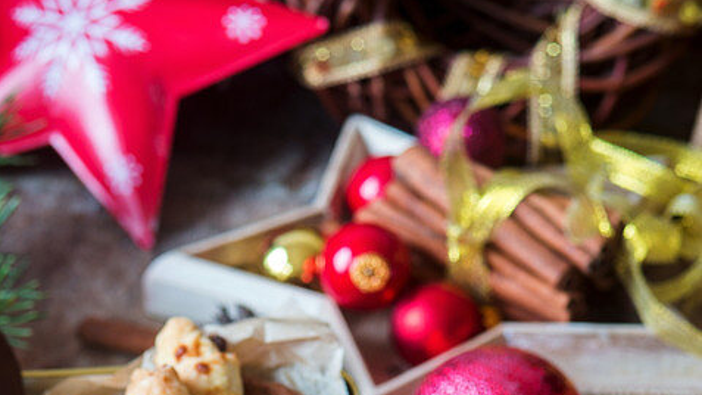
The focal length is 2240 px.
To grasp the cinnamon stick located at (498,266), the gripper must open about 0.017 meters.
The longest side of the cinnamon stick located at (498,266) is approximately 0.088 meters.
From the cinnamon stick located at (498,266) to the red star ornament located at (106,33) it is 0.191 meters.
